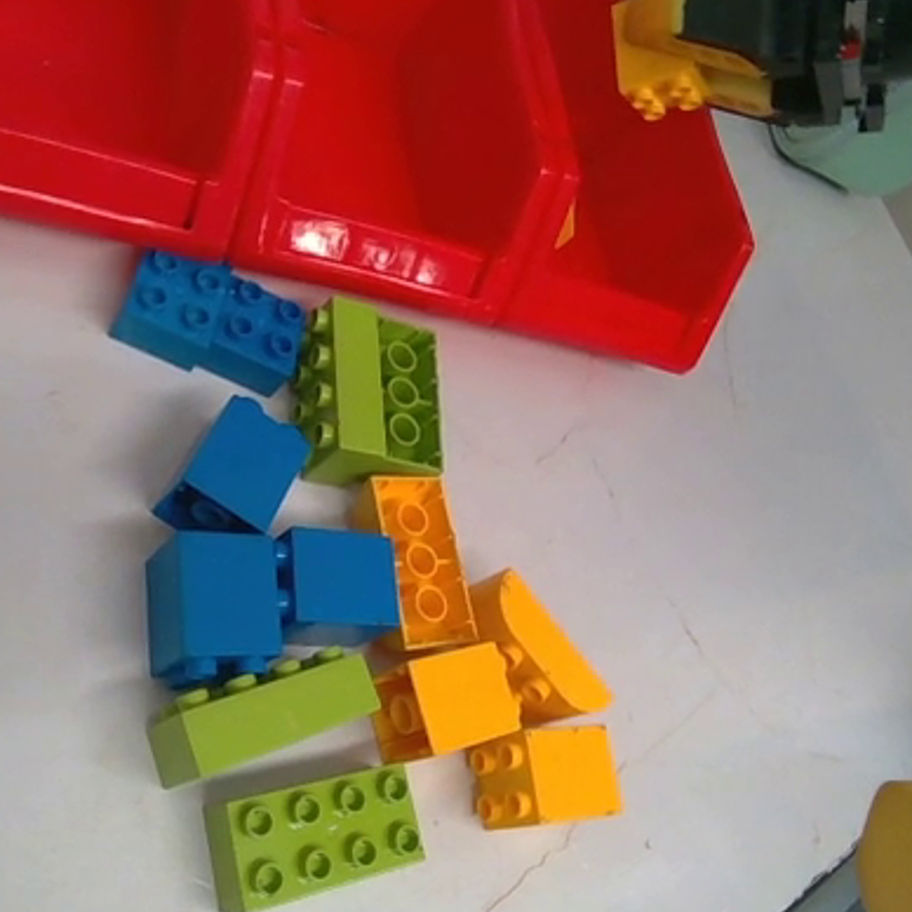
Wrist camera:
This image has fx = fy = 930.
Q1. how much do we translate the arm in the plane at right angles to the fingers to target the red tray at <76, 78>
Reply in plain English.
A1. 122 mm to the left and 62 mm up in the gripper frame.

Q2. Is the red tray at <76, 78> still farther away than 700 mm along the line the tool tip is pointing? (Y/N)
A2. N

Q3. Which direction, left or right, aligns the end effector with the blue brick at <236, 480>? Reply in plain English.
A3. Left, that's it.

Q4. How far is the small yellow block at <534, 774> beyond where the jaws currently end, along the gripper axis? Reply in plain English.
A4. Around 171 mm forward.

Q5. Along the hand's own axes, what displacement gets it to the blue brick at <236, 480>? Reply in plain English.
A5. Measured from the fingertips in the end effector's frame, the blue brick at <236, 480> lies 49 mm to the left, 52 mm down and 196 mm forward.

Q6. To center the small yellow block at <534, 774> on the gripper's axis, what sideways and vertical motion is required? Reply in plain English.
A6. The alignment correction needed for the small yellow block at <534, 774> in the gripper frame is 49 mm to the right and 150 mm down.

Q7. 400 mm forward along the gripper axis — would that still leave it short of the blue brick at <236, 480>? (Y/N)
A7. N

